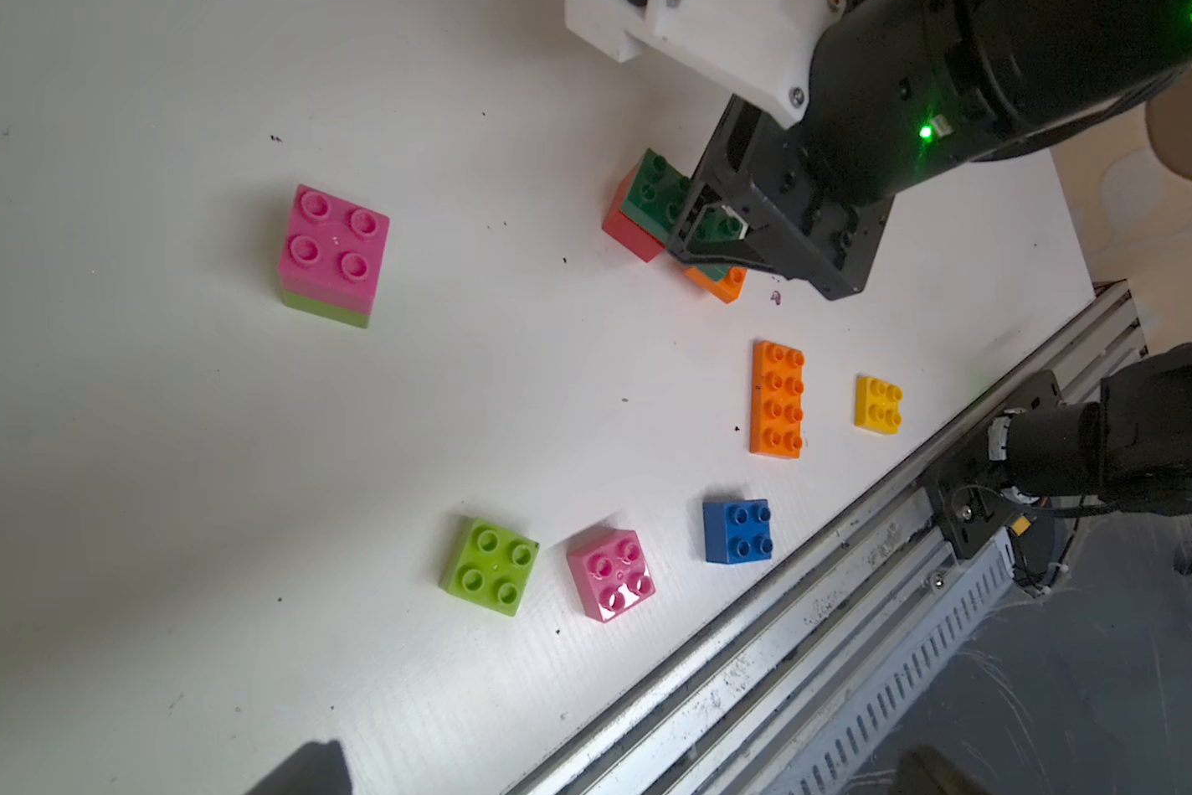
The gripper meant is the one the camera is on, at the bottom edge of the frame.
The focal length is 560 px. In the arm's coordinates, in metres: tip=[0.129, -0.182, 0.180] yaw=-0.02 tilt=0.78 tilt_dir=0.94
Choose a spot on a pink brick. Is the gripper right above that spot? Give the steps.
Pink brick: at (613, 580)
Going straight down, the gripper lands at: (425, 634)
Gap right in the image ~ 0.082 m
Gap up in the image ~ 0.020 m
Image right, in the arm's axes = (cos(yaw), sin(yaw)) = (cos(-0.02), sin(-0.02)) = (1.000, -0.020)
Image up, in the arm's axes = (-sin(yaw), cos(yaw)) = (0.020, 1.000)
Move = gap right * image right + gap up * image up = 0.082 * (1.000, -0.020) + 0.020 * (0.020, 1.000) = (0.082, 0.018) m
Target = tip + move = (0.129, -0.182) + (0.082, 0.018) = (0.211, -0.164) m
Distance to move = sqrt(0.082**2 + 0.018**2) = 0.084 m
Lined up (within 0.02 m)? 0.084 >= 0.02, so no
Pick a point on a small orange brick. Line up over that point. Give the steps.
Small orange brick: at (775, 384)
Going straight down, the gripper lands at: (425, 634)
Gap right in the image ~ 0.192 m
Gap up in the image ~ 0.122 m
Image right, in the arm's axes = (cos(yaw), sin(yaw)) = (cos(-0.02), sin(-0.02)) = (1.000, -0.020)
Image up, in the arm's axes = (-sin(yaw), cos(yaw)) = (0.020, 1.000)
Move = gap right * image right + gap up * image up = 0.192 * (1.000, -0.020) + 0.122 * (0.020, 1.000) = (0.194, 0.118) m
Target = tip + move = (0.129, -0.182) + (0.194, 0.118) = (0.323, -0.064) m
Distance to move = sqrt(0.194**2 + 0.118**2) = 0.227 m
Already lined up (within 0.02 m)? 0.227 >= 0.02, so no
